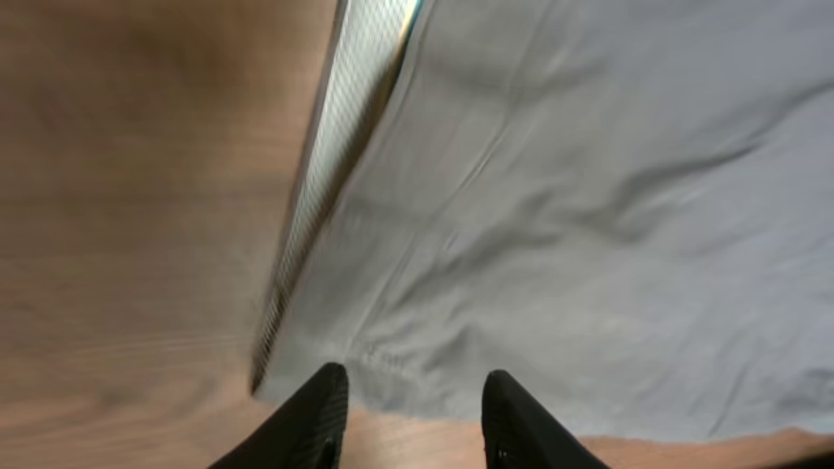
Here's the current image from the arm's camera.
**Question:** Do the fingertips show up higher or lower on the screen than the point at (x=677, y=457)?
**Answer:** higher

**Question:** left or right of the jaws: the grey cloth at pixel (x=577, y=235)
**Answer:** right

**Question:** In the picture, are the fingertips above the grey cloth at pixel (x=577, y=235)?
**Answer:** no

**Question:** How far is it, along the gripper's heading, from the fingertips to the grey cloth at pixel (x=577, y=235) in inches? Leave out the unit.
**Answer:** 3.9

